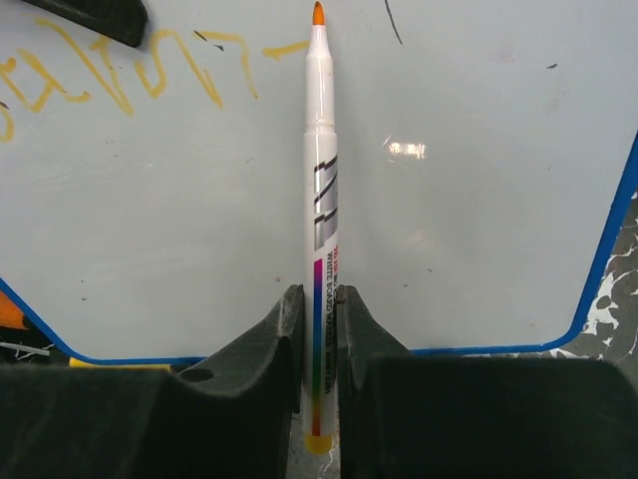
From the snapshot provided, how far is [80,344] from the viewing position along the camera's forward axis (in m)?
0.263

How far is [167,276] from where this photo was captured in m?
0.214

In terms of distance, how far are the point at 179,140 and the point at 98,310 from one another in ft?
0.416

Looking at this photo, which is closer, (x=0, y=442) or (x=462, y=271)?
(x=0, y=442)

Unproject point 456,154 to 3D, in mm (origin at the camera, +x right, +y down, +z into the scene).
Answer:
(50, -31, 155)

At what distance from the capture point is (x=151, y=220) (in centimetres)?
19.1

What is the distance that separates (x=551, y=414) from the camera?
0.032 metres

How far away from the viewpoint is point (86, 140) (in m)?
0.167

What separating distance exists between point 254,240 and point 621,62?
149 mm

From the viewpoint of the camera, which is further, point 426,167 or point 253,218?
point 253,218

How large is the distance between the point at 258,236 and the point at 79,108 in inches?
3.19

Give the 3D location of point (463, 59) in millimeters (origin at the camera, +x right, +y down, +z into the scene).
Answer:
(45, -56, 133)

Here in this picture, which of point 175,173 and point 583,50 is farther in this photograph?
point 175,173

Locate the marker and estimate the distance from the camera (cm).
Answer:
[319,150], 12.1 cm

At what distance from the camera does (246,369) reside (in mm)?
75

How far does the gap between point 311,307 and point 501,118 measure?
91mm

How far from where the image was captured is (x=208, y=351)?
255 mm

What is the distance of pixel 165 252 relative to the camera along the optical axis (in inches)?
8.00
